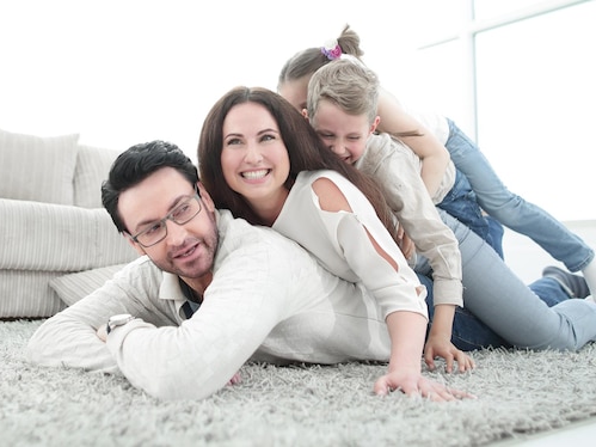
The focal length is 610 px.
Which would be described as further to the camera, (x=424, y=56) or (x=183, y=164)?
(x=424, y=56)

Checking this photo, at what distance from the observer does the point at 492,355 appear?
5.45ft

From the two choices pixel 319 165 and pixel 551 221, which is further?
pixel 551 221

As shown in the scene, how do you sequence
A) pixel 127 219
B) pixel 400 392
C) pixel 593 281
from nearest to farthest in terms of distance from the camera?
pixel 400 392 → pixel 127 219 → pixel 593 281

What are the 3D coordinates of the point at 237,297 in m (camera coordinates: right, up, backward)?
(-0.11, -0.13, -1.10)

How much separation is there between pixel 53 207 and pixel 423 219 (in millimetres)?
1901

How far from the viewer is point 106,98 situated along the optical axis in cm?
450

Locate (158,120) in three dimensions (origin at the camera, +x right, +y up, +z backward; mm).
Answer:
(-1090, 806, -4732)

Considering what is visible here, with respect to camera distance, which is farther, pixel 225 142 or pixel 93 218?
pixel 93 218

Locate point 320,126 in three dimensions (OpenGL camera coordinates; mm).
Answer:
(61, 261, -1627)

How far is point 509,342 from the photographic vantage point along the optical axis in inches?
71.0

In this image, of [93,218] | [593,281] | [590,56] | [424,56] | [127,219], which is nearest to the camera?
[127,219]

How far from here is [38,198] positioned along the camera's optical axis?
3.25 meters

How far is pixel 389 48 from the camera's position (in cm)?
563

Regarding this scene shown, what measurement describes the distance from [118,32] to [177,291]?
12.0 feet

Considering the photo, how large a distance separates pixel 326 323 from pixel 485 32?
15.3ft

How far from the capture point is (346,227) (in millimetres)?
1295

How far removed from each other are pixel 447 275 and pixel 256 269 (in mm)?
587

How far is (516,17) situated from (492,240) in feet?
11.6

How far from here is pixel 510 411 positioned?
0.97 meters

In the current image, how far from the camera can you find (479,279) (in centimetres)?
173

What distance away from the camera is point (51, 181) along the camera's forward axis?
3308 mm

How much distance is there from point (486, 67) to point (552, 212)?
1451mm
